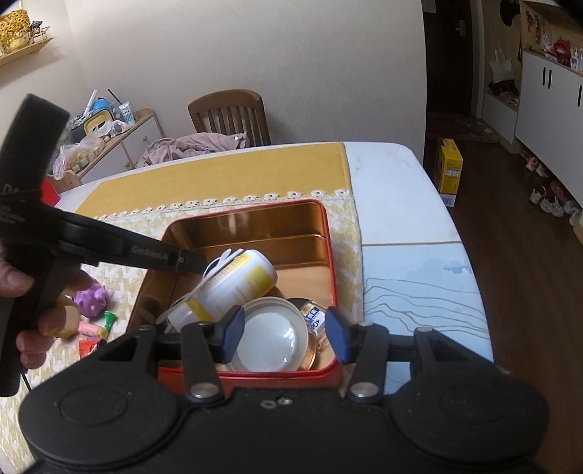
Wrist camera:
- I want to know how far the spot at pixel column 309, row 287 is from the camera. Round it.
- 11 in
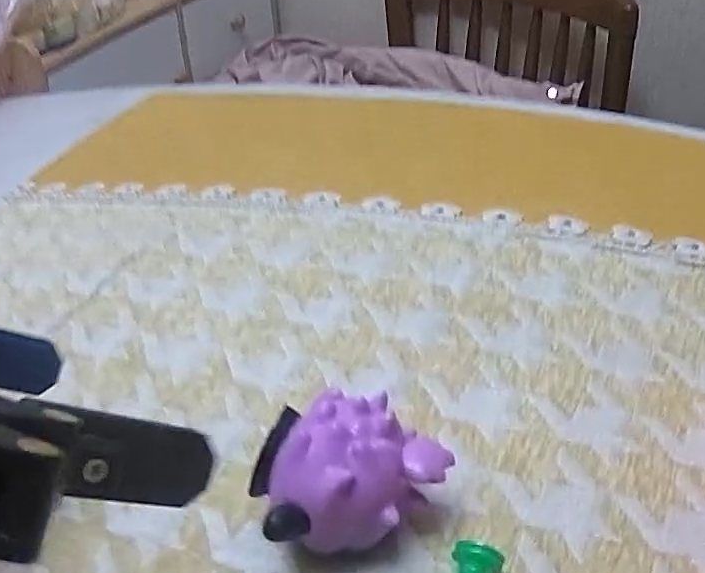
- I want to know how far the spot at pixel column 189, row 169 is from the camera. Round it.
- 20 in
